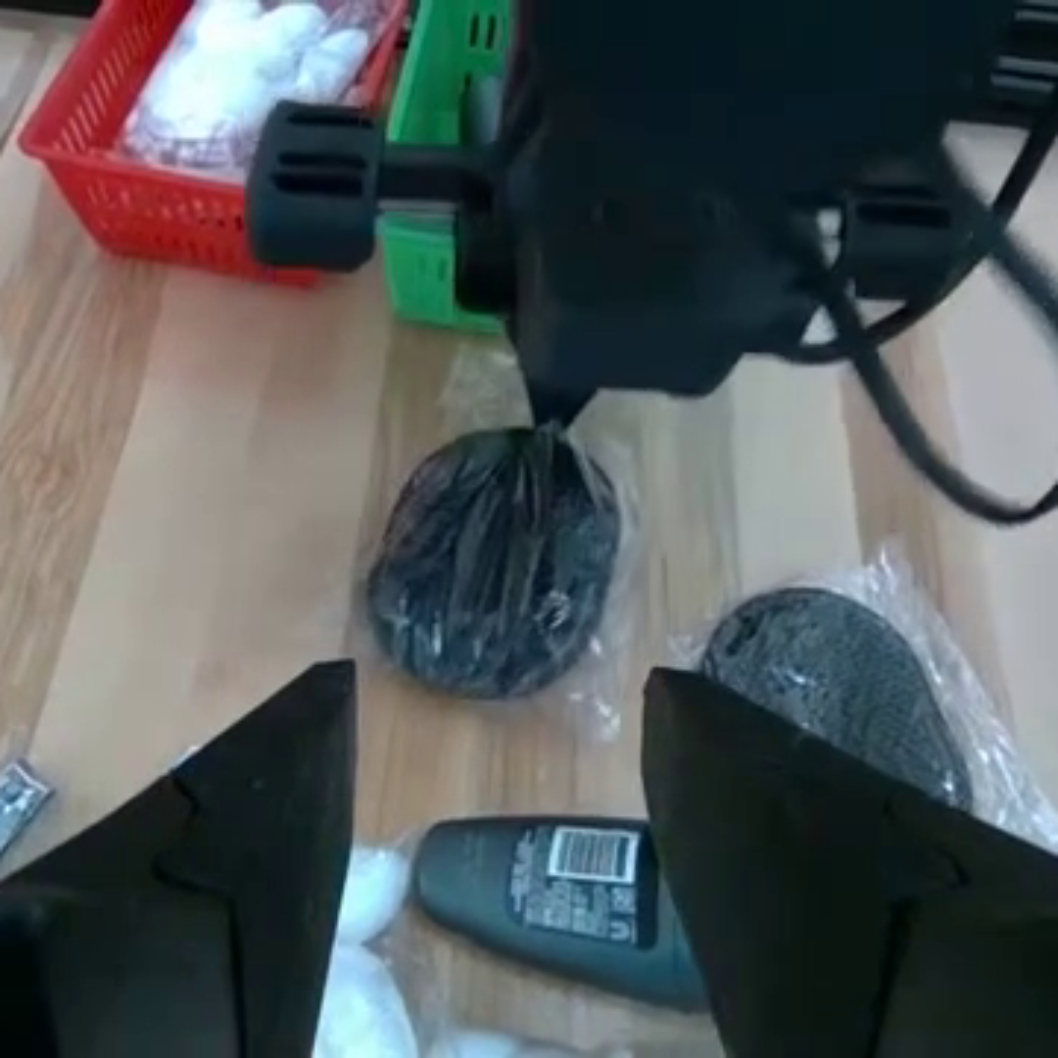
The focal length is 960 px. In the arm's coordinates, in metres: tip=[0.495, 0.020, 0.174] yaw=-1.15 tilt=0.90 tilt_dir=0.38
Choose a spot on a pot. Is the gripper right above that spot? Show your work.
Pot: at (495, 565)
Going straight down, the gripper lands at: (413, 933)
Offset right in the picture ≈ 0.023 m
Offset up in the picture ≈ 0.101 m
Picture right, in the arm's axes = (cos(yaw), sin(yaw)) = (cos(-1.15), sin(-1.15)) = (0.408, -0.913)
Picture up, in the arm's axes = (-sin(yaw), cos(yaw)) = (0.913, 0.408)
Move = offset right * picture right + offset up * picture up = 0.023 * (0.408, -0.913) + 0.101 * (0.913, 0.408) = (0.102, 0.020) m
Goal = tip + move = (0.495, 0.020) + (0.102, 0.020) = (0.597, 0.040) m
Length of the move = sqrt(0.102^2 + 0.020^2) = 0.104 m
Lined up (within 0.02 m)? 0.104 >= 0.02, so no
